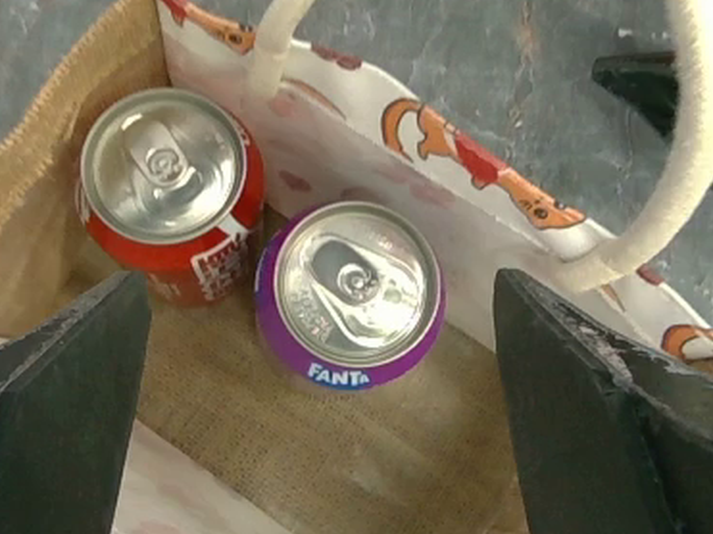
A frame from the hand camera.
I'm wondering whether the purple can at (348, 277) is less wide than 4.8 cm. no
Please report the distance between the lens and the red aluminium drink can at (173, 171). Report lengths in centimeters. ~24.7 cm
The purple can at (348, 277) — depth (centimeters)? ~23.9 cm
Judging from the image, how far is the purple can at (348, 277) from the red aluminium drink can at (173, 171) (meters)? ~0.067 m
